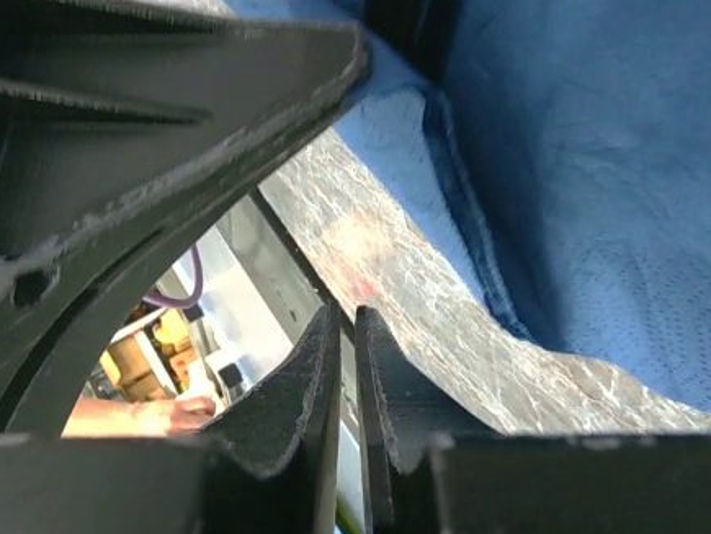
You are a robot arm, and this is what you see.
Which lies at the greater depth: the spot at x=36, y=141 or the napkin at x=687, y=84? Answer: the spot at x=36, y=141
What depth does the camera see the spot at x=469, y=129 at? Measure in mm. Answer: 161 millimetres
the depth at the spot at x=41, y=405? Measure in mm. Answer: 138 millimetres
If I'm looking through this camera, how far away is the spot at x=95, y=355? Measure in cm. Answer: 14.7 centimetres
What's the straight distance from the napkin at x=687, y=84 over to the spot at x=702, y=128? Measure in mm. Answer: 8 millimetres
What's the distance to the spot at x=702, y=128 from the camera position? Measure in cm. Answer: 10.5 centimetres
